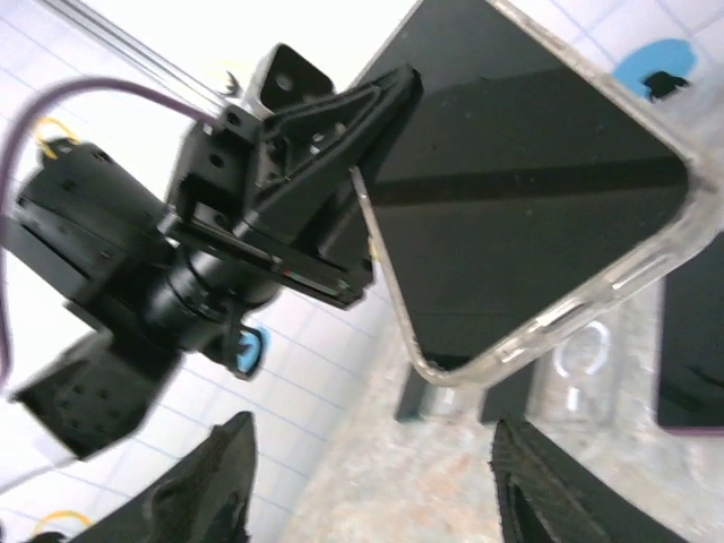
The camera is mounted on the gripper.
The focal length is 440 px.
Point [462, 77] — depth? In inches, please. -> approximately 5.4 inches
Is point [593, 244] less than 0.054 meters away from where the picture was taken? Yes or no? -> no
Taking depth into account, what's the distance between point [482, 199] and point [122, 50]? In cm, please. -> approximately 95.1 centimeters
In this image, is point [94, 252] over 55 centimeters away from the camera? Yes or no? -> no
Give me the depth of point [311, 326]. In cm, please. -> approximately 88.0 centimeters
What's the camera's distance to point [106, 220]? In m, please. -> approximately 0.219 meters
